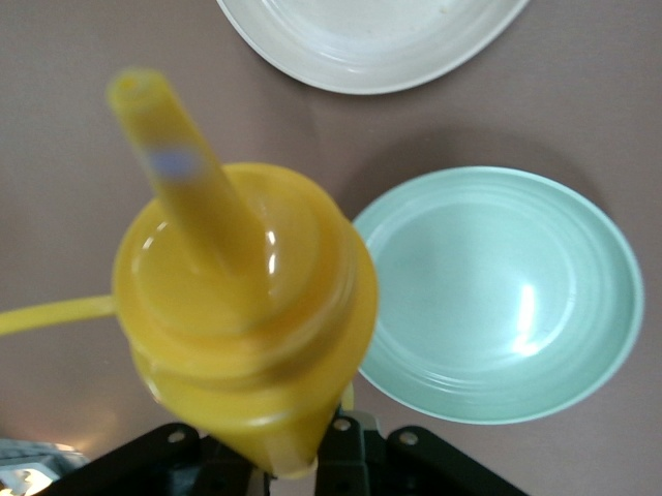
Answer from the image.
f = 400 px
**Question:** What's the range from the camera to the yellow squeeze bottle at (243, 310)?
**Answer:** roughly 7.9 centimetres

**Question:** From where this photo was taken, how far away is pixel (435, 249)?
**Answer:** roughly 27.9 centimetres

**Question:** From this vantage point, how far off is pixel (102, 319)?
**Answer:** roughly 41.3 centimetres

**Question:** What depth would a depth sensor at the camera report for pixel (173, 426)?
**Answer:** roughly 11.3 centimetres

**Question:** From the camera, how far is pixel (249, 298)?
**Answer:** roughly 8.4 centimetres

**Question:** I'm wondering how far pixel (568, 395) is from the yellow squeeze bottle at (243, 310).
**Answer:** roughly 28.4 centimetres

